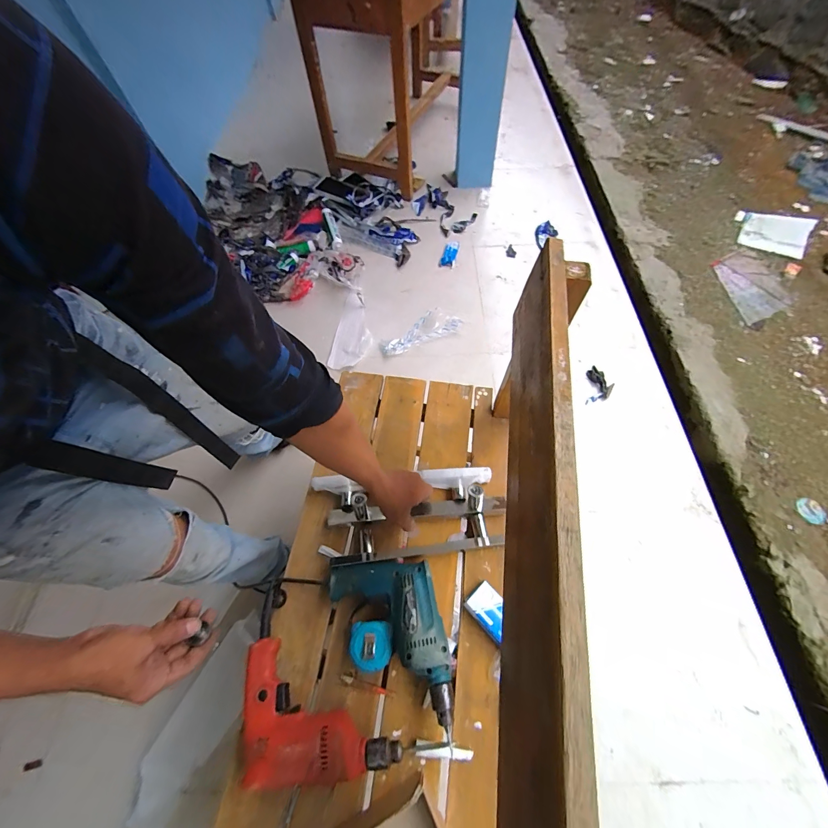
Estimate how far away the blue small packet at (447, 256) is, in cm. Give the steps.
Opposite edges: (455, 241), (444, 267)
Physical size ≈ 12.4 cm
Size in the image = √((455 − 444)² + (267 − 241)²) = 28 px
Focal length ≈ 360 px
Distance = focal length × physical size ÷ size in the image = 360 × 12.4 ÷ 28 = 159.4 cm
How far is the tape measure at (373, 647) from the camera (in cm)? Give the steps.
Opposite edges: (370, 620), (370, 674)
Physical size ≈ 8.5 cm
Size in the image = 674 − 620 = 54 px
Distance = focal length × physical size ÷ size in the image = 360 × 8.5 ÷ 54 = 56.7 cm
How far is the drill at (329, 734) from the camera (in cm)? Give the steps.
Opposite edges: (241, 745), (401, 745)
Physical size ≈ 22.6 cm
Size in the image = 401 − 241 = 160 px
Distance = focal length × physical size ÷ size in the image = 360 × 22.6 ÷ 160 = 50.9 cm
